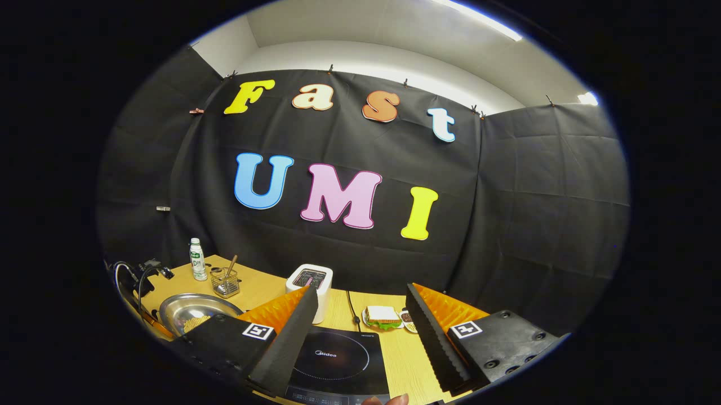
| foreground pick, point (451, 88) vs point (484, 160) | point (484, 160) |
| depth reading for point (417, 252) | 94.7 cm |
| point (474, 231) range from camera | 95.6 cm |
